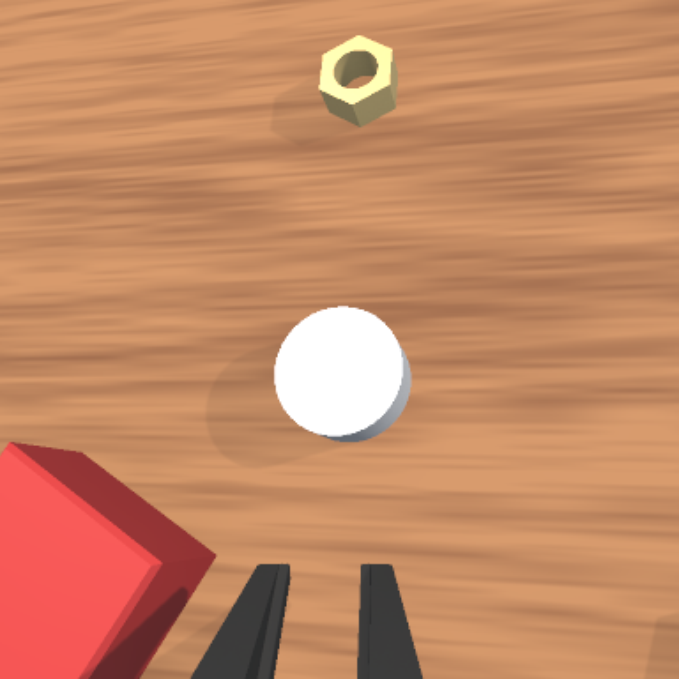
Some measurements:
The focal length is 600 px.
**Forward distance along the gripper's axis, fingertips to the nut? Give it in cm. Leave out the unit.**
10

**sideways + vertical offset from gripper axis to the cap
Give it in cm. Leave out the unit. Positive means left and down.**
[0, -3]

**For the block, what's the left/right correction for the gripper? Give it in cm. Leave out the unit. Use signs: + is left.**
5

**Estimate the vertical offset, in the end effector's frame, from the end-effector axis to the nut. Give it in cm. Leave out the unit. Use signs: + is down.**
-9

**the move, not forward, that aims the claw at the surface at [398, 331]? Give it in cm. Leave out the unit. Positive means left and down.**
[-2, -3]

